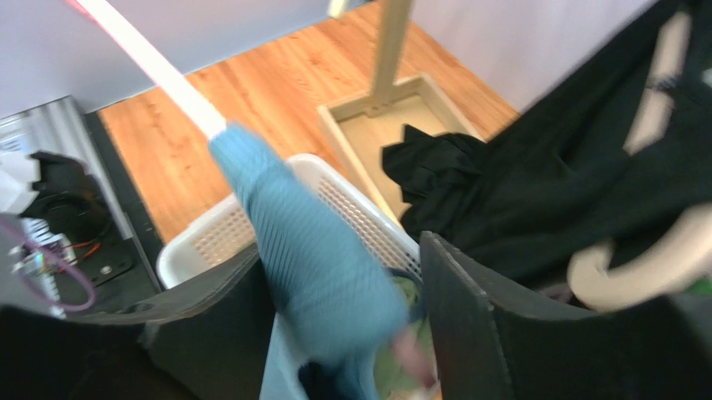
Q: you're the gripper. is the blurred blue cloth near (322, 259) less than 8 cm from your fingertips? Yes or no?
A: Yes
